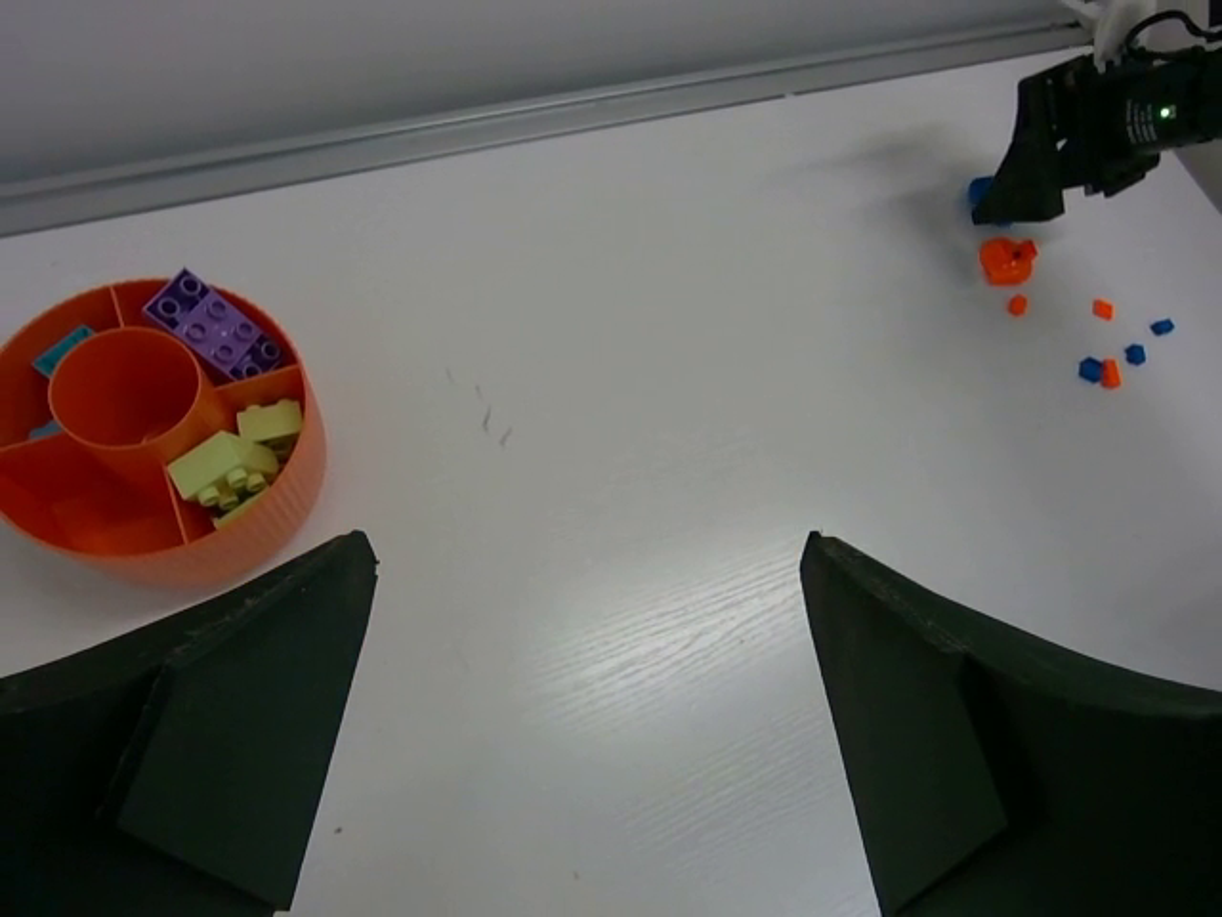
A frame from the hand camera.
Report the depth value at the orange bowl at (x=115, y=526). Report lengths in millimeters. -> approximately 398 mm
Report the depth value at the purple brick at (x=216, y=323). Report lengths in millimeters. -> approximately 380 mm
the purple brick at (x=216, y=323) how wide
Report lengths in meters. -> approximately 0.031 m
